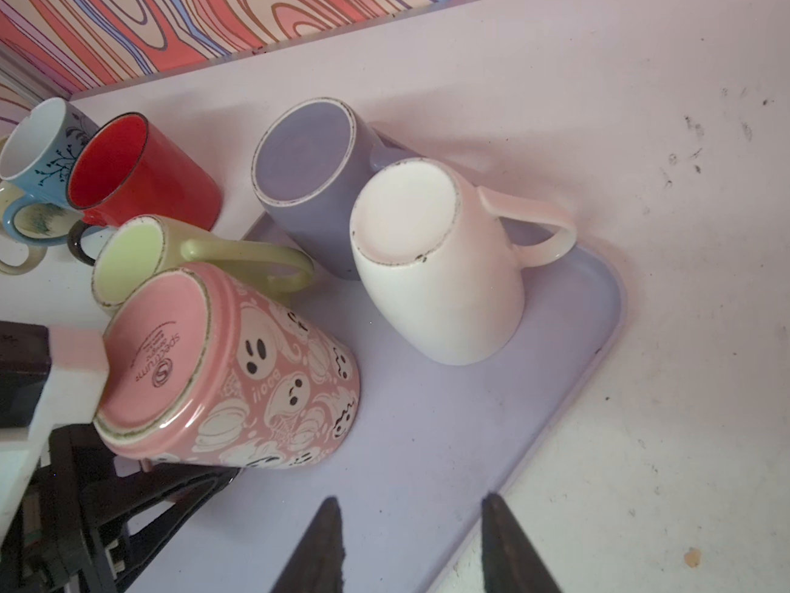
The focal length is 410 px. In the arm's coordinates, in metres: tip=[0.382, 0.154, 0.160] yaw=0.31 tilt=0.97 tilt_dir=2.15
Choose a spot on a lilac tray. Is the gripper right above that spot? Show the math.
Lilac tray: at (446, 434)
Spot straight below the gripper: (498, 506)
Gap right in the picture ≈ -0.027 m
Gap up in the picture ≈ 0.035 m
Picture right, in the arm's axes = (cos(yaw), sin(yaw)) = (cos(0.31), sin(0.31)) = (0.952, 0.305)
Picture up, in the arm's axes = (-sin(yaw), cos(yaw)) = (-0.305, 0.952)
Move = gap right * picture right + gap up * picture up = -0.027 * (0.952, 0.305) + 0.035 * (-0.305, 0.952) = (-0.036, 0.025) m
New position = tip + move = (0.382, 0.154) + (-0.036, 0.025) = (0.346, 0.179) m
Distance to move = sqrt((-0.036)^2 + 0.025^2) = 0.044 m
Lined up (within 0.02 m)? 0.044 >= 0.02, so no
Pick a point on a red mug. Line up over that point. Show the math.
Red mug: at (133, 175)
Spot straight below the gripper: (498, 506)
Gap right in the picture ≈ -0.241 m
Gap up in the picture ≈ 0.212 m
Picture right, in the arm's axes = (cos(yaw), sin(yaw)) = (cos(0.31), sin(0.31)) = (0.952, 0.305)
Picture up, in the arm's axes = (-sin(yaw), cos(yaw)) = (-0.305, 0.952)
Move = gap right * picture right + gap up * picture up = -0.241 * (0.952, 0.305) + 0.212 * (-0.305, 0.952) = (-0.294, 0.128) m
New position = tip + move = (0.382, 0.154) + (-0.294, 0.128) = (0.088, 0.282) m
Distance to move = sqrt((-0.294)^2 + 0.128^2) = 0.321 m
Lined up to begin with (within 0.02 m)? 0.321 >= 0.02, so no
